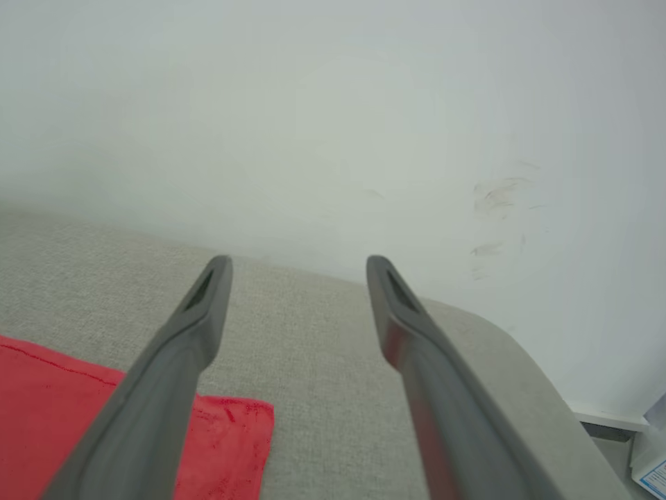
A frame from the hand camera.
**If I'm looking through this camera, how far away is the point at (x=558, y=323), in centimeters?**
66.6

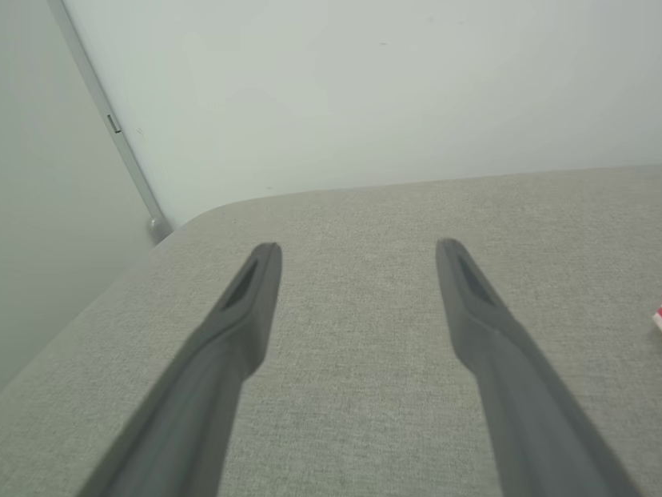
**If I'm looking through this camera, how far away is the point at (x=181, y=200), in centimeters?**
89.7

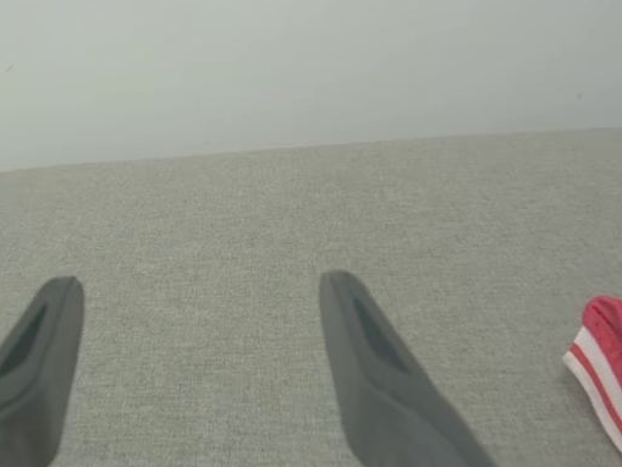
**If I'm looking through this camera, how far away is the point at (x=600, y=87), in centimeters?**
67.7

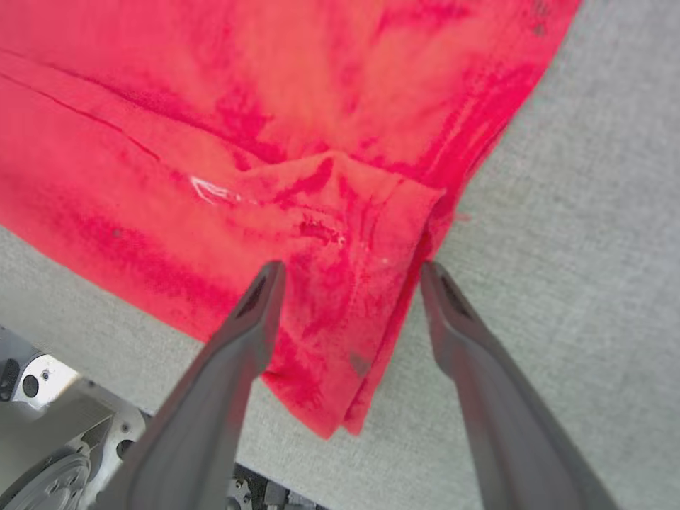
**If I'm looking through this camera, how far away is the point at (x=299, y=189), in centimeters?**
11.9

